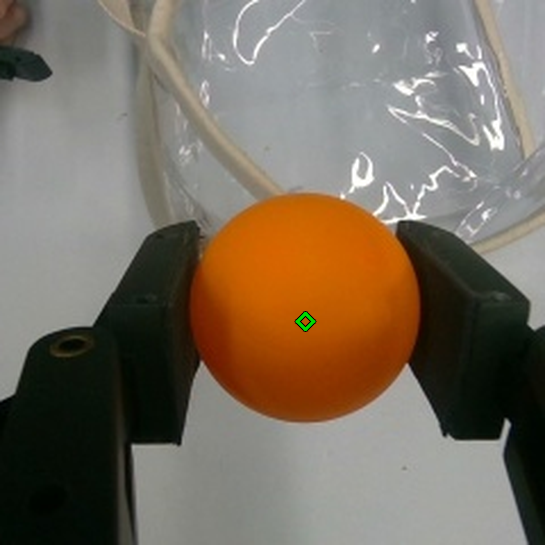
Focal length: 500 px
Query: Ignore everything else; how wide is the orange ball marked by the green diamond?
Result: 4.3 centimeters
